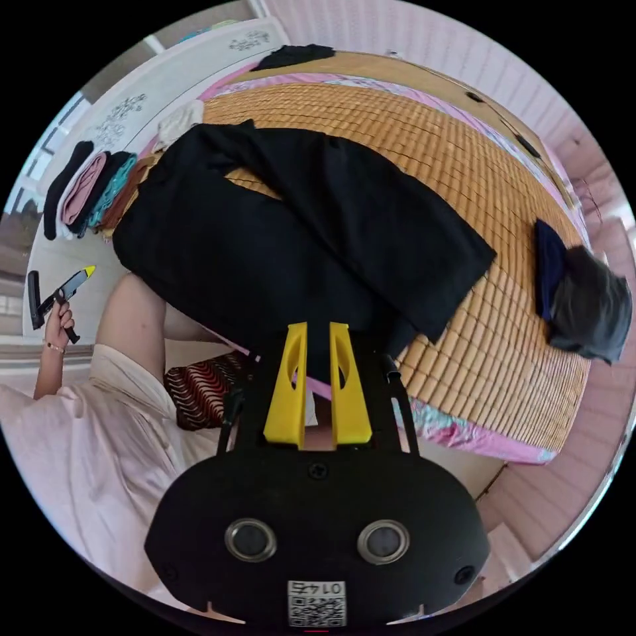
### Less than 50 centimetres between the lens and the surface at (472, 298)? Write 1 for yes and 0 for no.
1

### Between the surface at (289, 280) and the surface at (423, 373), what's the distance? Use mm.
Straight line: 259 millimetres.

